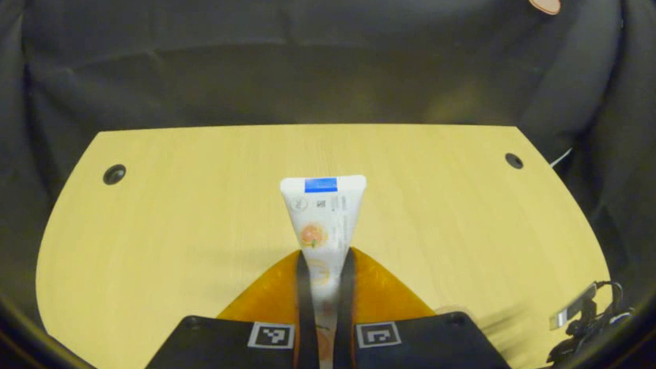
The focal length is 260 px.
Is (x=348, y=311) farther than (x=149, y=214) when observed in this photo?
No

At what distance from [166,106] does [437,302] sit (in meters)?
0.715

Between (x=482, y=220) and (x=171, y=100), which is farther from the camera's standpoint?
(x=171, y=100)

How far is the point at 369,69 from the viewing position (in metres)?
0.452

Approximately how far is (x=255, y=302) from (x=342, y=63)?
1.578 ft

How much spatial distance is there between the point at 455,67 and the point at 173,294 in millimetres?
688

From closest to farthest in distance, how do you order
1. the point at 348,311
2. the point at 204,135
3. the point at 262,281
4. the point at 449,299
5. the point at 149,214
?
the point at 348,311, the point at 262,281, the point at 449,299, the point at 149,214, the point at 204,135

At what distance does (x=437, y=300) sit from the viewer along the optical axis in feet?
0.950

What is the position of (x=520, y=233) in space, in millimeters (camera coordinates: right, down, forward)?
(351, 121, 356)

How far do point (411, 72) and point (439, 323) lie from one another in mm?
516

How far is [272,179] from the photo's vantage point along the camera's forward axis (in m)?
0.418

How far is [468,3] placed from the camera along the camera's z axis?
305 millimetres

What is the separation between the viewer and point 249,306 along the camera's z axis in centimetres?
9.4

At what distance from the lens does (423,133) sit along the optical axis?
53.8 centimetres

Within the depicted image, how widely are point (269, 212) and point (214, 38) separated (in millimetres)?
395

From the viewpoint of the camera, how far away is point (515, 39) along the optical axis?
0.354 meters

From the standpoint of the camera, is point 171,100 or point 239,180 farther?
point 171,100

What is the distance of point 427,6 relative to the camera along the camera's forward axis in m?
0.326

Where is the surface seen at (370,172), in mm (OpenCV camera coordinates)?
(77, -24, 445)

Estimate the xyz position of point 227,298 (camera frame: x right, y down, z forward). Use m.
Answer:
(-0.127, 0.173, 0.277)

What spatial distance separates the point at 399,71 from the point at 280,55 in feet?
0.812

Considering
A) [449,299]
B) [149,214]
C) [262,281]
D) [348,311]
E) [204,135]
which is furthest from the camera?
[204,135]

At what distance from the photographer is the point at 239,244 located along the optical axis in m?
0.333
